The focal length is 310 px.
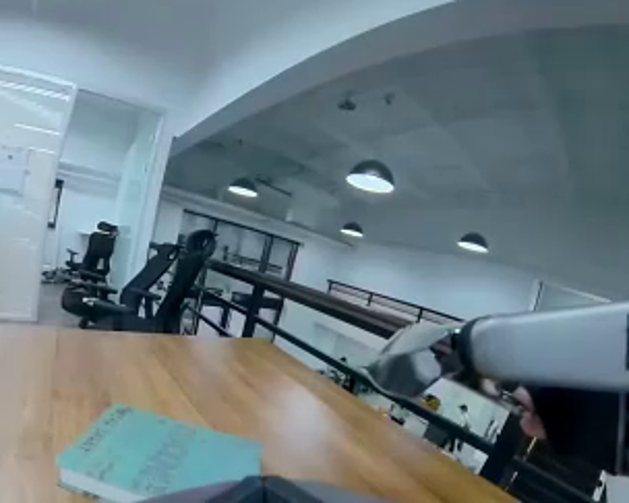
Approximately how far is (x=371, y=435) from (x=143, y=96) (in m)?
3.39

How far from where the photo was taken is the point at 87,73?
2359 millimetres

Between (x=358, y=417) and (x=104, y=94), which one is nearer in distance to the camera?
(x=358, y=417)

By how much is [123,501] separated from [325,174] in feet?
19.11

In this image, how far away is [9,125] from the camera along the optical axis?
6.426 feet

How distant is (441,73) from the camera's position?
2.81 meters

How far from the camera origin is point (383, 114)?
3.72m

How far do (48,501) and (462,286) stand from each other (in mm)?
6120

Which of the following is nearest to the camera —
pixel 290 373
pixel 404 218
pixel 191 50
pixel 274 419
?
pixel 274 419

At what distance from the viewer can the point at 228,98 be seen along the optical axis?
2.23m

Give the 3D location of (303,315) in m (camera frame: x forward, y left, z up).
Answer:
(7.006, 0.239, -1.449)

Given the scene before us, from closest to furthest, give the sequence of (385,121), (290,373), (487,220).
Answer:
1. (290,373)
2. (385,121)
3. (487,220)

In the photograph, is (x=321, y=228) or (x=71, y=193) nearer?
(x=71, y=193)

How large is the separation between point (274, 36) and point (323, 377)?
2.13 m

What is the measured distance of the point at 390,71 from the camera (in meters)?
2.98

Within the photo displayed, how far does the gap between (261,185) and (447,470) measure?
5544mm

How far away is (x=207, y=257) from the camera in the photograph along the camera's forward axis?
1777mm

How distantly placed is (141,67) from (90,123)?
5.162 feet

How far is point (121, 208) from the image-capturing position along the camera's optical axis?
3479 millimetres

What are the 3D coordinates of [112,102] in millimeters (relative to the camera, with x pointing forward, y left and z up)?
(2621, 1878, 1560)

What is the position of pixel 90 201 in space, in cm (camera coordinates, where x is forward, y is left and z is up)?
(400.5, 329.8, 89.3)

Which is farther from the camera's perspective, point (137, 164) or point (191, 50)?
point (137, 164)

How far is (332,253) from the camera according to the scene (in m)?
6.09
